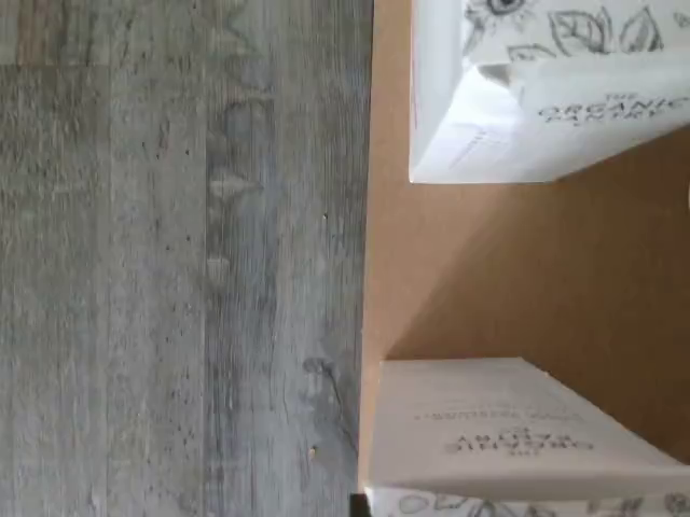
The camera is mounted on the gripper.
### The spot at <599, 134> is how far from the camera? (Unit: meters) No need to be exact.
0.16 m

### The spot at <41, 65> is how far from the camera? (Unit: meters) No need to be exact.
0.37 m

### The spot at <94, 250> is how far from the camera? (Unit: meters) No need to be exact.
0.37 m

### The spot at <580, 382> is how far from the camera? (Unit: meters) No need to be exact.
0.30 m

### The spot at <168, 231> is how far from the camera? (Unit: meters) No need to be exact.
0.37 m

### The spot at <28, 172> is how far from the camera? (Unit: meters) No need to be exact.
0.37 m

